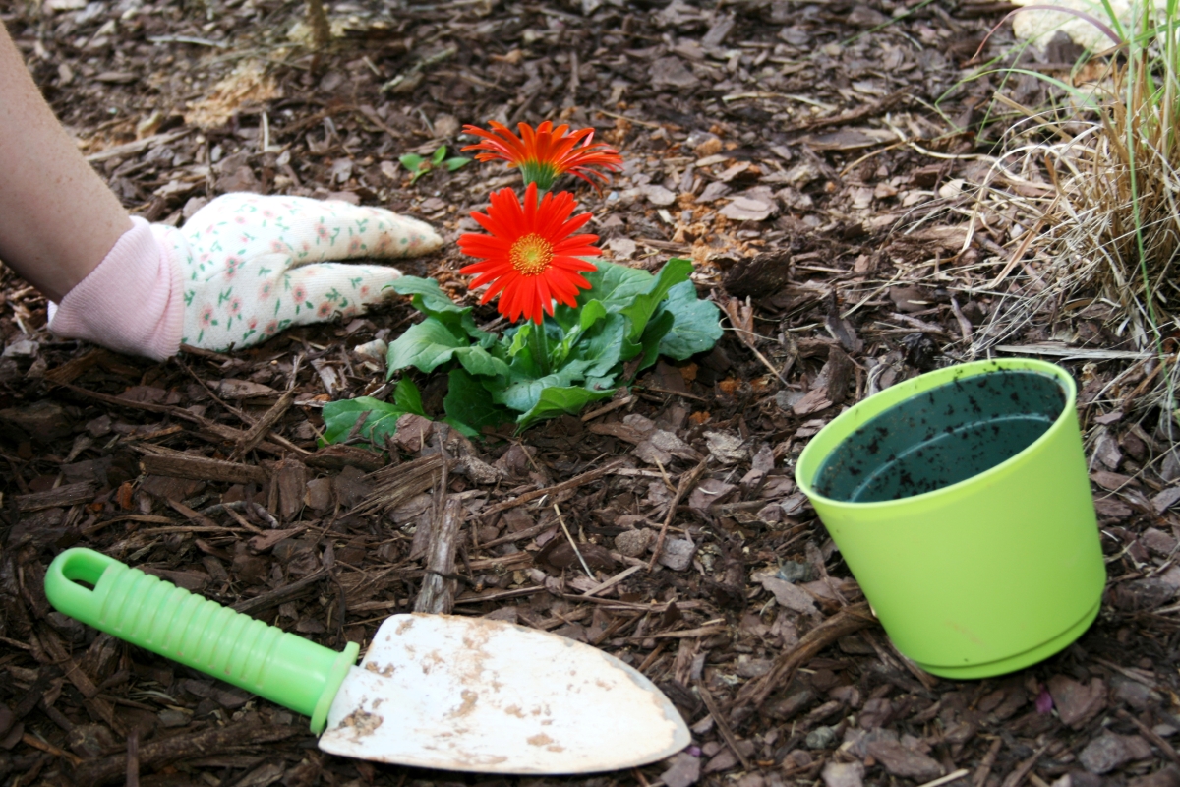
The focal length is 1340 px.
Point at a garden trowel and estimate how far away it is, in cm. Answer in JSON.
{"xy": [399, 681], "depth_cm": 59.6}
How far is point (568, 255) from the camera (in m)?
0.666
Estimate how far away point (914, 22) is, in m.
1.045
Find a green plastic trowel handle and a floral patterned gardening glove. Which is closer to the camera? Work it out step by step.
Green plastic trowel handle: pixel (199, 632), depth: about 57.8 cm
Floral patterned gardening glove: pixel (236, 275), depth: about 81.8 cm
Comparison: 57.8 < 81.8
Closer: green plastic trowel handle
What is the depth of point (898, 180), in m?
0.880
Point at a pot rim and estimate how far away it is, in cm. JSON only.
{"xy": [913, 391], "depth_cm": 58.3}
